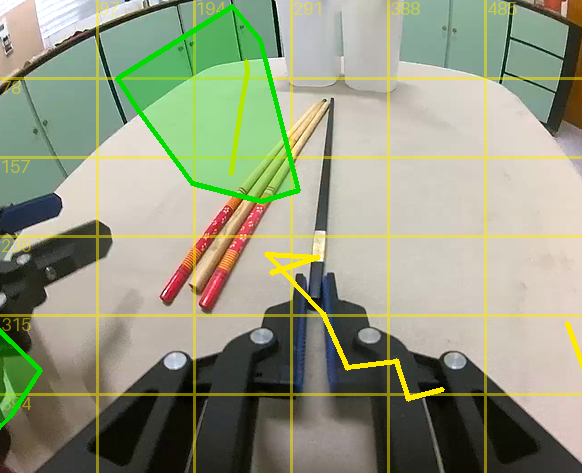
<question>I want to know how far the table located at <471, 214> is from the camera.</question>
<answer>147 millimeters</answer>
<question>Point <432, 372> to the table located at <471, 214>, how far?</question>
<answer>124 millimeters</answer>
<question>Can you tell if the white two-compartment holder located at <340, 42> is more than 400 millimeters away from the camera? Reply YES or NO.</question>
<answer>NO</answer>
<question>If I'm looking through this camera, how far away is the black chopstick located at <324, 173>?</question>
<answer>182 millimeters</answer>
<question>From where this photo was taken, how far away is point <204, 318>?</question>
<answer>128 millimeters</answer>
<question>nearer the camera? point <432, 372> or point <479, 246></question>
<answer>point <432, 372></answer>
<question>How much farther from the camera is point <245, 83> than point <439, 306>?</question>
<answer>243 millimeters</answer>
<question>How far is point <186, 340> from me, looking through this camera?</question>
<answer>121 millimeters</answer>
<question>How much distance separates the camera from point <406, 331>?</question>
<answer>110 millimeters</answer>
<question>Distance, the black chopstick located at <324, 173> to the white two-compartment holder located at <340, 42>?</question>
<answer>208 millimeters</answer>
